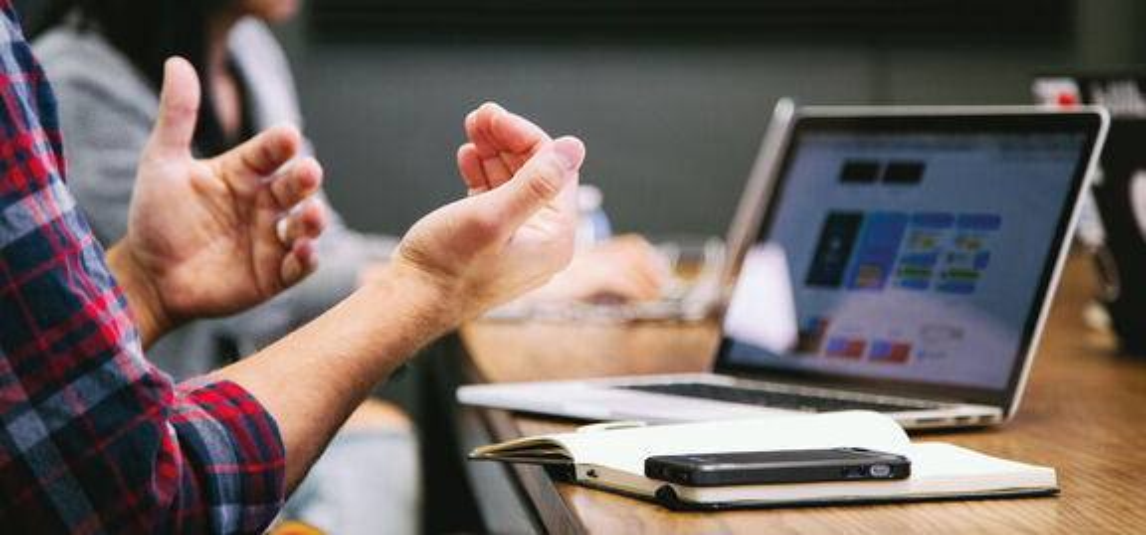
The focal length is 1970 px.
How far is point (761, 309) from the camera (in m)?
1.238
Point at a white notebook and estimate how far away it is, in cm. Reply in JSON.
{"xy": [776, 432], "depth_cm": 92.9}
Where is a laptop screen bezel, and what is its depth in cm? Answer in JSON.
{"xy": [930, 124], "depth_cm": 119.0}
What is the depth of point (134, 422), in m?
0.877
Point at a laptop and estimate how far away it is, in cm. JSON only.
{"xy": [876, 271], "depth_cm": 117.2}
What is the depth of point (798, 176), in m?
1.261
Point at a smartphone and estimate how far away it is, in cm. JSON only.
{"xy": [778, 466], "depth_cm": 87.4}
